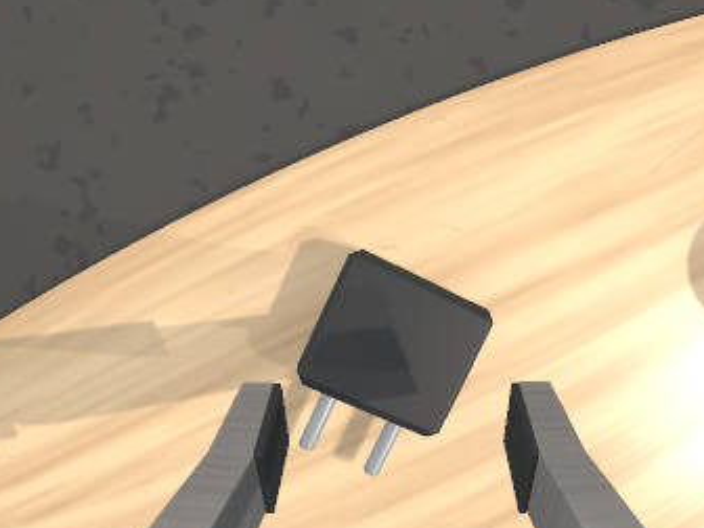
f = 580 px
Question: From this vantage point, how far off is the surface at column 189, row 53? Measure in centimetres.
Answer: 14.9 cm

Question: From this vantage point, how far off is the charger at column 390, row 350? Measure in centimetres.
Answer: 14.1 cm

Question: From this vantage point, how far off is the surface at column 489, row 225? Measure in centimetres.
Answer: 15.5 cm

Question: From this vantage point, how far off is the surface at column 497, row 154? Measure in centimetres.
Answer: 15.4 cm

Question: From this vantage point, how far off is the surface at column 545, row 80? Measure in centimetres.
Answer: 15.5 cm

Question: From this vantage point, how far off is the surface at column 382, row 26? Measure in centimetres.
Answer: 15.3 cm

